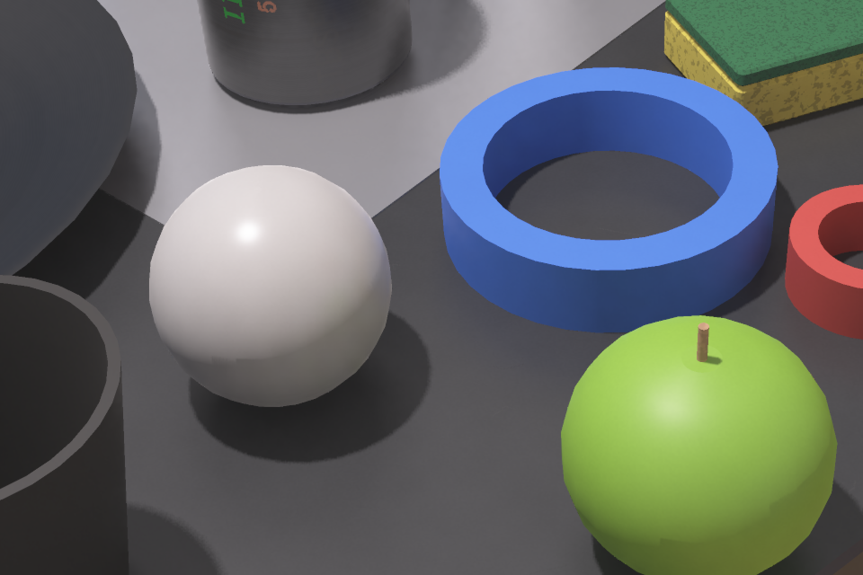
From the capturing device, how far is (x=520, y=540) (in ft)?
1.438

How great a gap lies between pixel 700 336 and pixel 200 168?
0.760ft

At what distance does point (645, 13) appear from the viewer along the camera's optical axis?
2.043 feet

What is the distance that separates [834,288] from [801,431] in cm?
9.8

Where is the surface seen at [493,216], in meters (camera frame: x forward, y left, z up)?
(0.502, -0.018, 0.021)

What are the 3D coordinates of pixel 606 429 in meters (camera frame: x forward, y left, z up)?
(0.396, -0.041, -0.033)

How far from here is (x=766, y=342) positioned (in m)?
0.406

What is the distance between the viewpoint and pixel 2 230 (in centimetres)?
52.9

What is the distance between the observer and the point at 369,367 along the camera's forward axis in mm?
491

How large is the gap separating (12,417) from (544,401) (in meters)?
0.145

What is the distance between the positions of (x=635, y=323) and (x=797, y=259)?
0.050m

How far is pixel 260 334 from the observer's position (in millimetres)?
439

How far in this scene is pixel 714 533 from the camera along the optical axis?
15.28 inches

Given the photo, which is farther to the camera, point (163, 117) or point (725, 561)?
point (163, 117)

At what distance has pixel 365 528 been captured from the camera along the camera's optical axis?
1.460 ft

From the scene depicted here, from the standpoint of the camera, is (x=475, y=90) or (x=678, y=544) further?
(x=475, y=90)

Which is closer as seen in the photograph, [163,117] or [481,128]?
[481,128]
